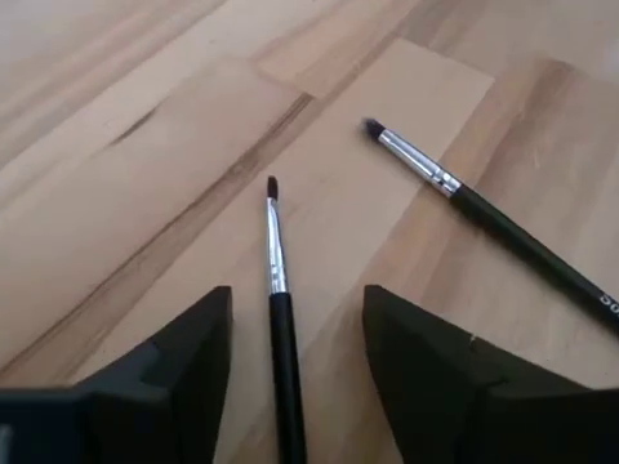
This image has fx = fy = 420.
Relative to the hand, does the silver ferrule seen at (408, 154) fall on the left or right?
Easy: right.

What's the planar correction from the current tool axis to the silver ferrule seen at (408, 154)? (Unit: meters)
To center the silver ferrule seen at (408, 154) on the tool axis, the gripper moves 0.038 m right and 0.034 m up.

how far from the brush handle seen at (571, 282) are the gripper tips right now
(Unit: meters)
The fingertips are 0.076 m from the brush handle seen at (571, 282).

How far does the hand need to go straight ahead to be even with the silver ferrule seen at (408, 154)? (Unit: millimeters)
Around 41 mm to go.

